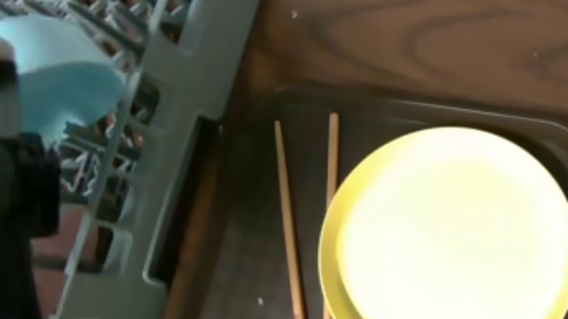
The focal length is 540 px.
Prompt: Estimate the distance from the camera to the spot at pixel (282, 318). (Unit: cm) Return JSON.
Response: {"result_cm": 42.4}

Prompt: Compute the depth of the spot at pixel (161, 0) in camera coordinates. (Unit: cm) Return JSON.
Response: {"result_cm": 44.4}

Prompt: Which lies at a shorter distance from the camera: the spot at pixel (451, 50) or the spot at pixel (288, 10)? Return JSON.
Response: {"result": "spot at pixel (451, 50)"}

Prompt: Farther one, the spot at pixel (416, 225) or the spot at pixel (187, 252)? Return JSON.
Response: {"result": "spot at pixel (187, 252)"}

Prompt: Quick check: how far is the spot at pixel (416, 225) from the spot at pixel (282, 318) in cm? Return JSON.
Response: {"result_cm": 13.0}

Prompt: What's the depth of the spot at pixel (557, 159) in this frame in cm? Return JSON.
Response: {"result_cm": 36.7}

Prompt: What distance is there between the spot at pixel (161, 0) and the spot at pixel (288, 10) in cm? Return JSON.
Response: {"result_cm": 12.4}

